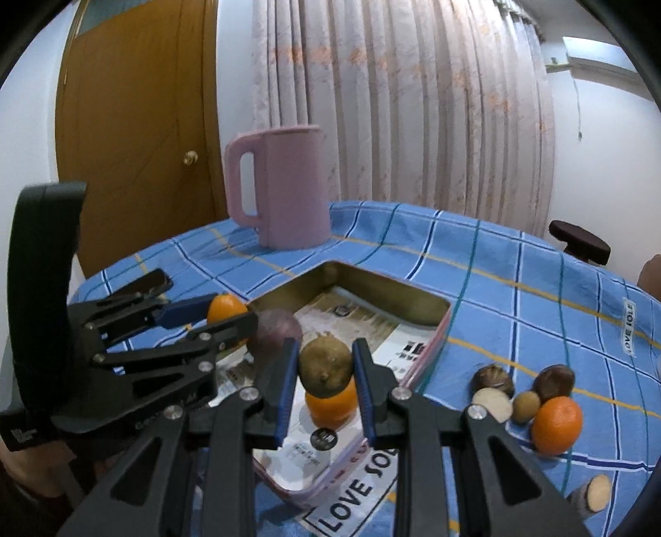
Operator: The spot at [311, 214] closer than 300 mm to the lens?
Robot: No
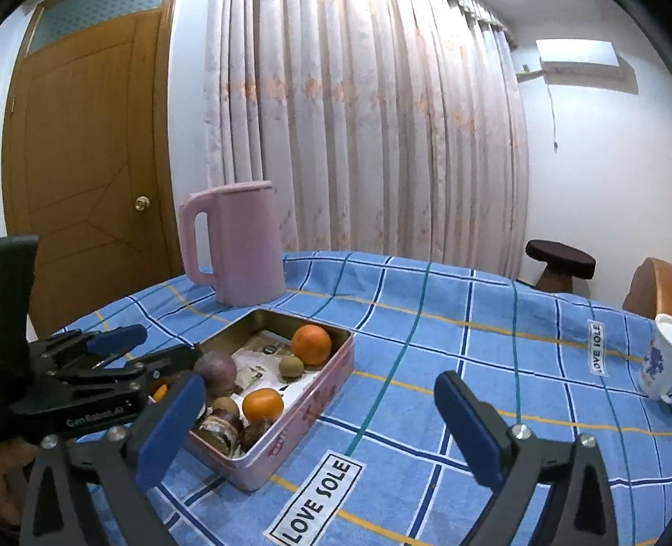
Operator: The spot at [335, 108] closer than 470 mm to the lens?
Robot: No
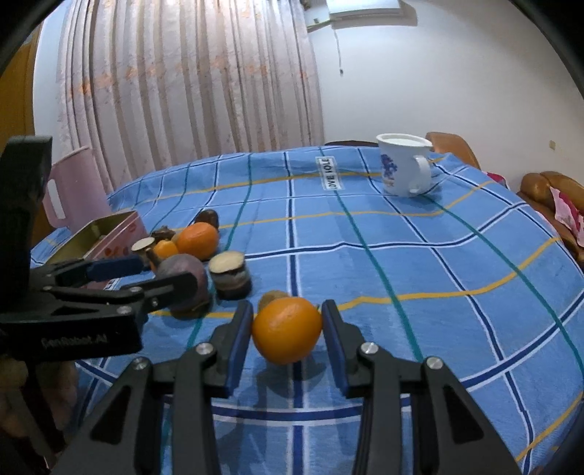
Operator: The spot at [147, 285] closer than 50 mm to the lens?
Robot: No
